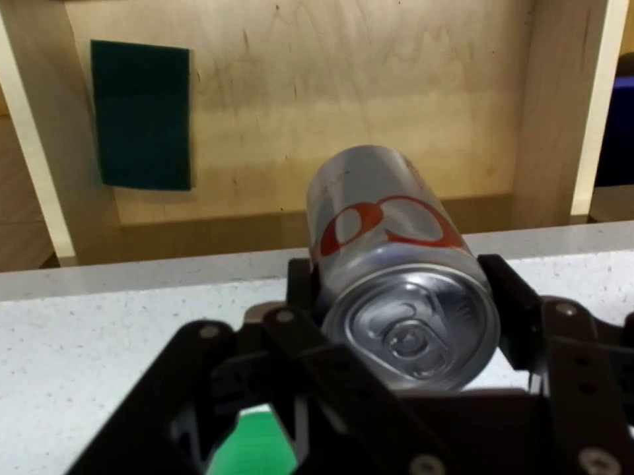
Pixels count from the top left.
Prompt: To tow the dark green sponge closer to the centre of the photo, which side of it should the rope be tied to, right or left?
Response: Right.

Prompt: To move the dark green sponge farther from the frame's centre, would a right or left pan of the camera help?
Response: Right.

